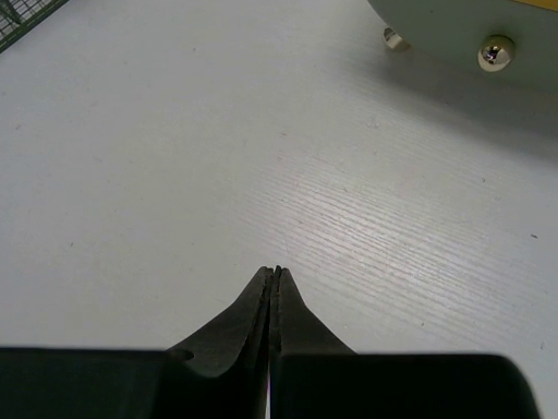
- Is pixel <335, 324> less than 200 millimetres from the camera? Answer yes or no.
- No.
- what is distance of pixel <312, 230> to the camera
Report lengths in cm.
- Depth: 32.3 centimetres.
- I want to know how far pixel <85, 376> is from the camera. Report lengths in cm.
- Its depth is about 3.2 centimetres.
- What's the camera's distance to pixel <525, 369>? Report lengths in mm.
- Pixel <525, 369> sits about 256 millimetres away.
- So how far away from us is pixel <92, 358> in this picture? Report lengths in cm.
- Approximately 3.3 centimetres.
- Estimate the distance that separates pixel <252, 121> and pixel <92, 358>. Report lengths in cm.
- Somewhere around 34.4 centimetres.
